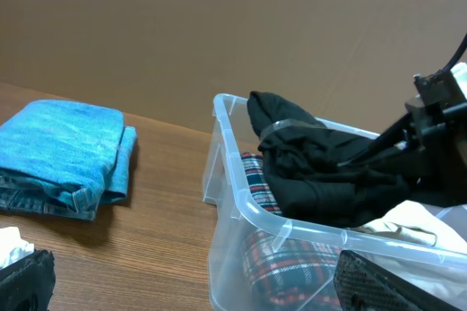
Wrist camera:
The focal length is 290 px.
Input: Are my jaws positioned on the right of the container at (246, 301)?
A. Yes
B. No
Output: B
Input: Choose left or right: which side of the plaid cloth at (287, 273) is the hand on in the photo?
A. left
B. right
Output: A
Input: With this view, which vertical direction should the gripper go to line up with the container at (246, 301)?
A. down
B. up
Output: A
